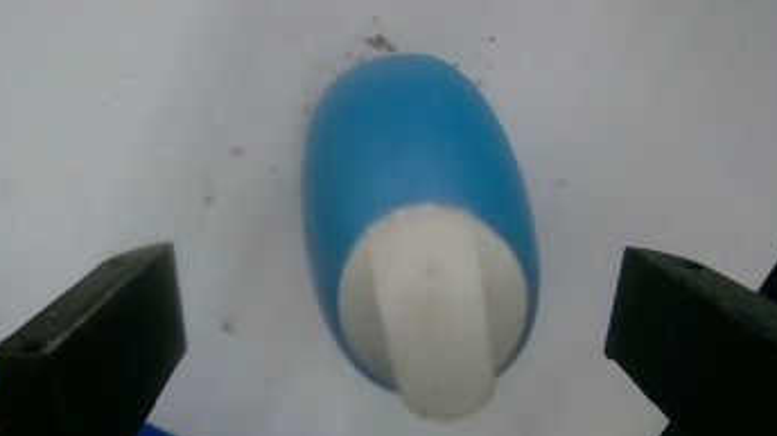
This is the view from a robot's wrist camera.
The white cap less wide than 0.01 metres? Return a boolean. False
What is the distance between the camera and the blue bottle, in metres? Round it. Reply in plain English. Close to 0.08 metres.
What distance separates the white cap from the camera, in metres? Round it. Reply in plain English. Its depth is about 0.08 metres.
